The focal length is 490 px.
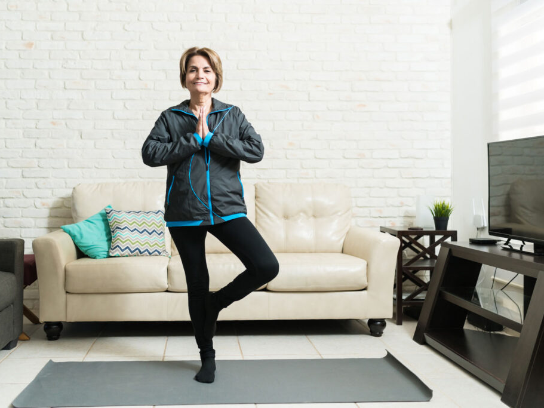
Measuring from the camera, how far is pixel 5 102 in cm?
354

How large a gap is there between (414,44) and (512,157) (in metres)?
1.74

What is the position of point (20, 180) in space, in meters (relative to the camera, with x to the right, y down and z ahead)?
(-1.84, -0.17, 3.56)

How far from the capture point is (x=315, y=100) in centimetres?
376

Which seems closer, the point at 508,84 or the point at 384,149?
the point at 508,84

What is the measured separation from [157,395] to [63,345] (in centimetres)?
98

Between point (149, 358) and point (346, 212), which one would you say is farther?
point (346, 212)

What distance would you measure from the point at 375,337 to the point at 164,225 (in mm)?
1514

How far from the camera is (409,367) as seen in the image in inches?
95.2

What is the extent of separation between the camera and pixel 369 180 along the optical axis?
3803mm

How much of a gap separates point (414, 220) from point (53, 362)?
2.70 metres

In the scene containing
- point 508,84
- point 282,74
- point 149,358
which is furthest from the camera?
point 282,74

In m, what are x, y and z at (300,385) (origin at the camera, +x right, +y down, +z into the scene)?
(0.13, 0.79, 2.15)

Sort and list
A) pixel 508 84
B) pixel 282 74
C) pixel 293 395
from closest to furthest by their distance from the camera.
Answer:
pixel 293 395, pixel 508 84, pixel 282 74

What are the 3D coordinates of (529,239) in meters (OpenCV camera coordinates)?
(1.20, 0.16, 2.31)

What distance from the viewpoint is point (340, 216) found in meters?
3.48

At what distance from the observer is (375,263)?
2.91 m

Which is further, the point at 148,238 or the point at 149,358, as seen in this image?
the point at 148,238

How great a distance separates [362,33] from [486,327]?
229 centimetres

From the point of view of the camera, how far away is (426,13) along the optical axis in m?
3.83

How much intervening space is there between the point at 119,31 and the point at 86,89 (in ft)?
1.61

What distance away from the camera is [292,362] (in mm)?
2442

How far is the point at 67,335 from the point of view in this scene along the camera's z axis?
115 inches
